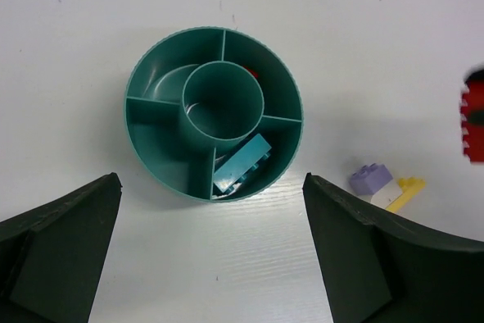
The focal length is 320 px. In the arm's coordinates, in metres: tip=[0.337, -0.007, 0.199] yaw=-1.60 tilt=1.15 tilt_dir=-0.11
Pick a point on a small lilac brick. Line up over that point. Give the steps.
Small lilac brick: pixel (370, 179)
Where the gripper would land: (184, 210)
Offset right in the picture ~ 0.199 m
Offset up in the picture ~ 0.031 m
Picture right, in the arm's axes = (cos(yaw), sin(yaw)) = (cos(-1.60), sin(-1.60)) = (-0.029, -1.000)
Picture up, in the arm's axes = (-sin(yaw), cos(yaw)) = (1.000, -0.029)
Move = offset right * picture right + offset up * picture up = 0.199 * (-0.029, -1.000) + 0.031 * (1.000, -0.029) = (0.025, -0.200) m
Target = tip + move = (0.337, -0.007) + (0.025, -0.200) = (0.362, -0.207) m
Length of the move = sqrt(0.025**2 + (-0.200)**2) = 0.202 m
Already lined up (within 0.02 m)? 0.202 >= 0.02, so no
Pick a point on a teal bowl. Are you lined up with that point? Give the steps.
Teal bowl: pixel (210, 88)
Where the gripper would land: (184, 210)
Offset right in the picture ~ 0.016 m
Offset up in the picture ~ 0.103 m
Picture right, in the arm's axes = (cos(yaw), sin(yaw)) = (cos(-1.60), sin(-1.60)) = (-0.029, -1.000)
Picture up, in the arm's axes = (-sin(yaw), cos(yaw)) = (1.000, -0.029)
Move = offset right * picture right + offset up * picture up = 0.016 * (-0.029, -1.000) + 0.103 * (1.000, -0.029) = (0.103, -0.019) m
Target = tip + move = (0.337, -0.007) + (0.103, -0.019) = (0.440, -0.026) m
Length of the move = sqrt(0.103**2 + (-0.019)**2) = 0.105 m
Lined up (within 0.02 m)? 0.105 >= 0.02, so no
